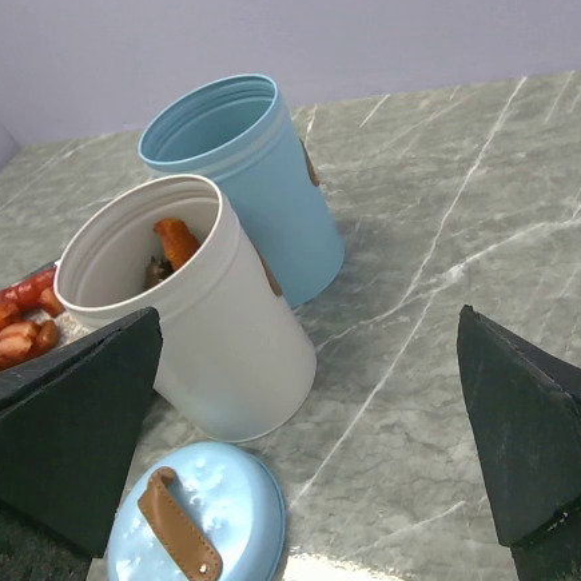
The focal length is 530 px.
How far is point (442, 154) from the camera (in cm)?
50.4
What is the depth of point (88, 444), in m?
0.105
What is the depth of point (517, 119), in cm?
50.4
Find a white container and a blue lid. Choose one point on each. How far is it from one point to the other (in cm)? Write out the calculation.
White container: pixel (227, 342), depth ≈ 30.0 cm
Blue lid: pixel (205, 524), depth ≈ 30.0 cm
Difference in the image plane ≈ 10.6 cm
Depth difference = 30.0 - 30.0 = 0.0 cm
Straight-line distance = √(difference in the image plane² + depth difference²) = √(10.6² + 0.0²) = 10.6 cm
